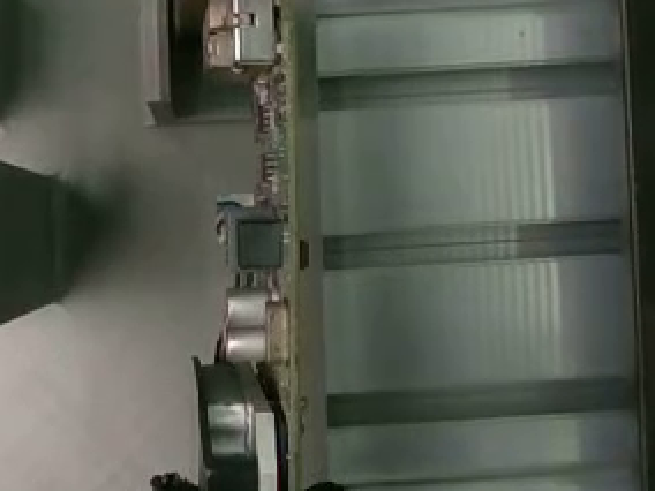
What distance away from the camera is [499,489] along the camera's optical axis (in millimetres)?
237

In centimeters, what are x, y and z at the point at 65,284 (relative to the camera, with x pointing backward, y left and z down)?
(-21.8, 6.5, 1.0)

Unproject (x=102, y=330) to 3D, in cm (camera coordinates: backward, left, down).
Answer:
(-22.1, 5.6, 2.1)

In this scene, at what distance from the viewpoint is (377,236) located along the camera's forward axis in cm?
23.2

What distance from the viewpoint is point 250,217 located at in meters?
0.15

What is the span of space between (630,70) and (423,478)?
0.11m

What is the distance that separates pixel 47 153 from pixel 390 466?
4.61 inches

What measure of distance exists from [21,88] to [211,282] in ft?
0.22

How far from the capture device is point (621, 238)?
23.7 cm

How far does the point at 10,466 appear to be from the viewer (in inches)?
8.60

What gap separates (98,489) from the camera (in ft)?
0.73

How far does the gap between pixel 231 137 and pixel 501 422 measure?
9.9 cm

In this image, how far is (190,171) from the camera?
0.729 feet

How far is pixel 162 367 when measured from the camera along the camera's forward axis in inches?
8.77

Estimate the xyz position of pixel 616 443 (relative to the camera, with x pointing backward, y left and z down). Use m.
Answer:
(-0.239, -0.072, 0.050)

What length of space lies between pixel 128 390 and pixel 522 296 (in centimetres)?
10.2

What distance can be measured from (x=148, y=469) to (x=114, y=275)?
49 mm

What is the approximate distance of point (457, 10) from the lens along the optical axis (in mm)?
232
